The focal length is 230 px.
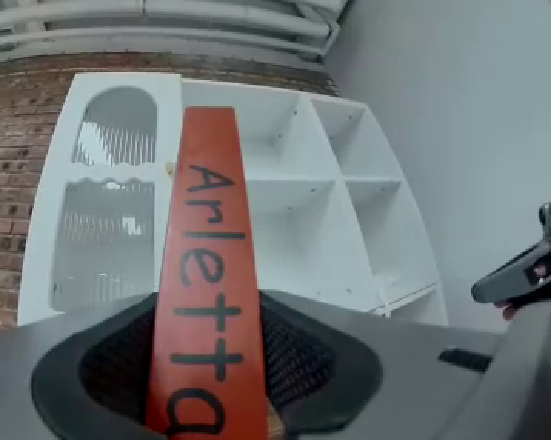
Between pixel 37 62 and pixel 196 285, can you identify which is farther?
pixel 37 62

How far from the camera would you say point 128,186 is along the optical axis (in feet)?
1.227

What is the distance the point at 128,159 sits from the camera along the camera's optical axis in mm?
388

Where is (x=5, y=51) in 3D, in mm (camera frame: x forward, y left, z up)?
(488, 1420, 911)

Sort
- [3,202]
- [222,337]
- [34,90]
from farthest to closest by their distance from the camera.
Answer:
[34,90] → [3,202] → [222,337]

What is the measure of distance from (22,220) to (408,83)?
1.633 metres

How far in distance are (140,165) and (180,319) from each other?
40.3 cm

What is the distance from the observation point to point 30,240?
0.259 meters

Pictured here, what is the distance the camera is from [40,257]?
0.866ft

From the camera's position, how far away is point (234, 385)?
8.3cm

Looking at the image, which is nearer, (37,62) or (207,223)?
(207,223)

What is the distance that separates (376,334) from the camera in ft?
0.256

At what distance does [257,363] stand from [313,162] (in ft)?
2.141

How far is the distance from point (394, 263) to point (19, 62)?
195.2 centimetres

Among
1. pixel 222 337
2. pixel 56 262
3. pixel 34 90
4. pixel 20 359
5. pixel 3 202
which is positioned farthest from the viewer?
pixel 34 90

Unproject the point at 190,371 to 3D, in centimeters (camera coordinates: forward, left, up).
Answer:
(8.2, 3.0, -6.2)

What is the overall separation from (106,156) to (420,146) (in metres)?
1.156

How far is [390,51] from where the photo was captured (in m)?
0.976

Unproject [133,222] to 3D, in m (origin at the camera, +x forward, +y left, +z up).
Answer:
(0.361, 0.250, -0.010)

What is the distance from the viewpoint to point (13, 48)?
20.29 inches

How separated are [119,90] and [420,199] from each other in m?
1.190

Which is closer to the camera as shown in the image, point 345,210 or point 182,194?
point 182,194

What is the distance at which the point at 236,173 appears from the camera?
122 mm
